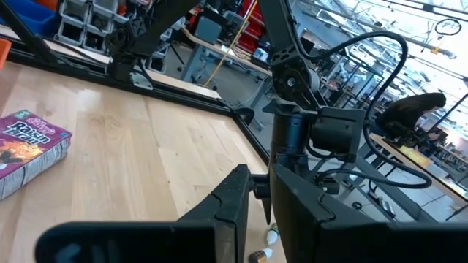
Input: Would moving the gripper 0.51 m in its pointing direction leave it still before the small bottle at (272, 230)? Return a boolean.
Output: False
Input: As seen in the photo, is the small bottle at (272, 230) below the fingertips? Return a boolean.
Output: True
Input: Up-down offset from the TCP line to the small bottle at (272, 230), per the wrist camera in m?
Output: Down: 0.257 m
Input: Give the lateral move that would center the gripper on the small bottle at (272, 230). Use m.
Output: Right: 0.055 m
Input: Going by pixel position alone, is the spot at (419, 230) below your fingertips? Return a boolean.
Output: True
